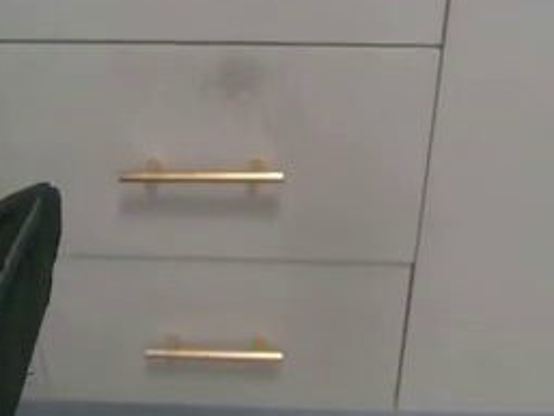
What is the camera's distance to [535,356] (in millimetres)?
817

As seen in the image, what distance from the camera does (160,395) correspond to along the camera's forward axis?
2.776 feet

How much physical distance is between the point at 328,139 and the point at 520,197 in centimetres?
20.1

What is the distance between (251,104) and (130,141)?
0.391 feet

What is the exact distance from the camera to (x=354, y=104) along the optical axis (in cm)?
63.2

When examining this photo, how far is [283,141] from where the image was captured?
0.653m

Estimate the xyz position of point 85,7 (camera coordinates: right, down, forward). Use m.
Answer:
(-0.159, -0.167, 0.584)

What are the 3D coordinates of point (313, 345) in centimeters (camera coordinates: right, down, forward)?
(4.2, 15.8, 80.0)

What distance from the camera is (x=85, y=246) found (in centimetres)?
72.4

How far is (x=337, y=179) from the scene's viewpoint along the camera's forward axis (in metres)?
0.676

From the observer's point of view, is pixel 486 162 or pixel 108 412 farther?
pixel 108 412

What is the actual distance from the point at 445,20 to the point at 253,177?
0.220m

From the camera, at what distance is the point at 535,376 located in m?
0.837

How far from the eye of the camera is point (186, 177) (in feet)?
2.173

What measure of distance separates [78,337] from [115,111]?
0.978 feet

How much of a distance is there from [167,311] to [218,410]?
7.73 inches

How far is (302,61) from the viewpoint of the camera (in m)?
0.609

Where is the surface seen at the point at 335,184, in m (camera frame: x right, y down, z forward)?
(0.056, -0.023, 0.678)

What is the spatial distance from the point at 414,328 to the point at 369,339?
0.053 metres

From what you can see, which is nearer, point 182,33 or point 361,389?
point 182,33
